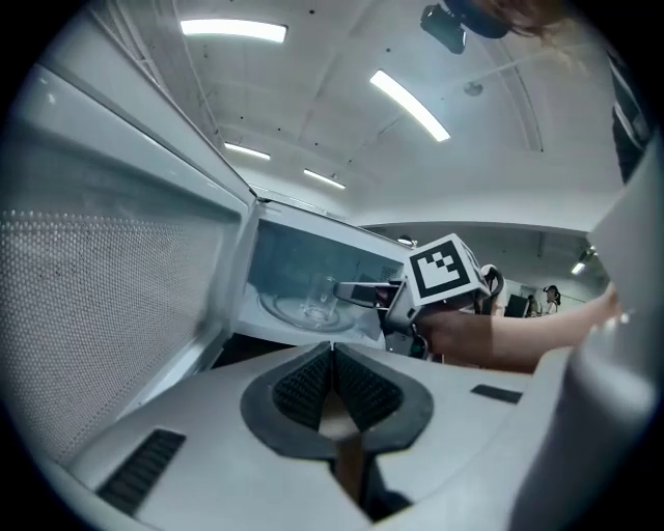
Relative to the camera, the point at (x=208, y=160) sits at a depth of 0.08 meters.
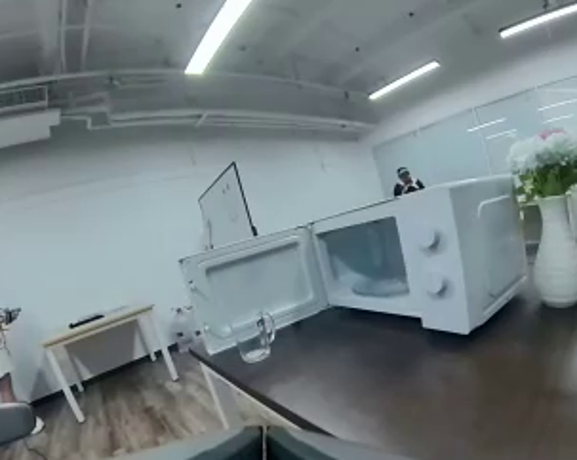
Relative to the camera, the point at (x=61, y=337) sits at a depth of 1.87 meters.
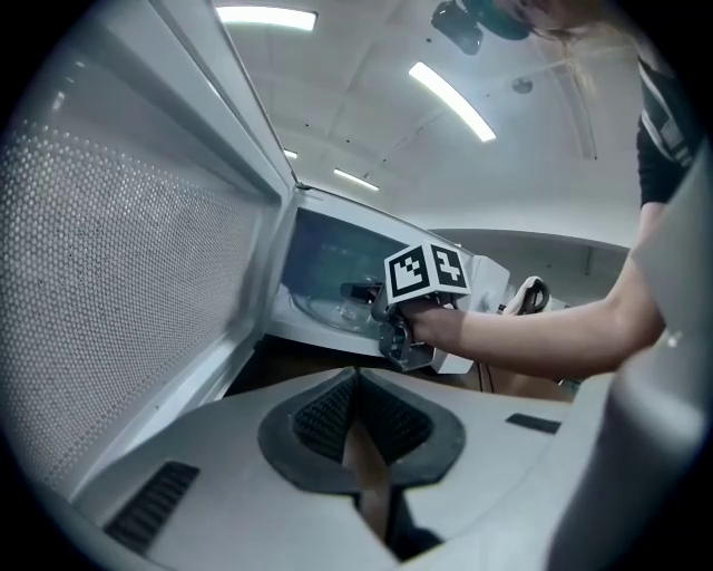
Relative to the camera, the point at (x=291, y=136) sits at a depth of 3.50 meters.
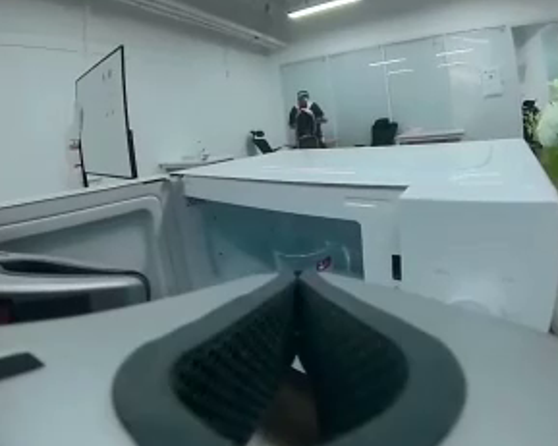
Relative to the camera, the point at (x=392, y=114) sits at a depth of 4.46 meters.
